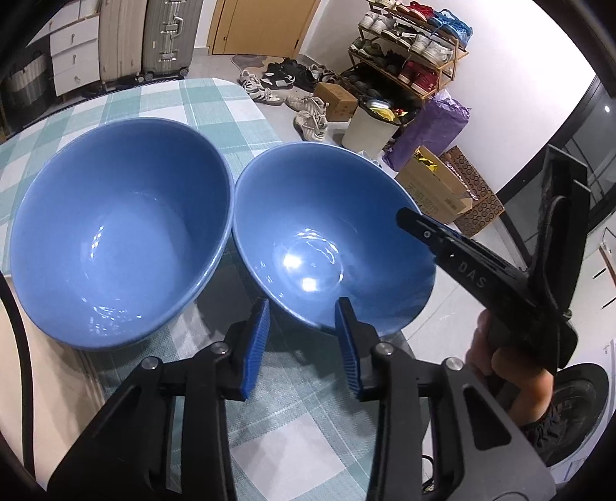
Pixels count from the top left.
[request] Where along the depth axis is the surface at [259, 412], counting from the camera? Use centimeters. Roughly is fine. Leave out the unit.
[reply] 15
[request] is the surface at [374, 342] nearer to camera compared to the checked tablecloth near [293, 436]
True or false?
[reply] True
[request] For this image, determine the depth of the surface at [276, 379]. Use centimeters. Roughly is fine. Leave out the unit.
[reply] 17
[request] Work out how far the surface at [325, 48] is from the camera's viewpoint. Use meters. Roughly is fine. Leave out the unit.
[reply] 1.69
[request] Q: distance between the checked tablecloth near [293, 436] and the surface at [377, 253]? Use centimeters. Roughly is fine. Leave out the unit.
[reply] 18
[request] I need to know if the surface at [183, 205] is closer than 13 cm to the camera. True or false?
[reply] False
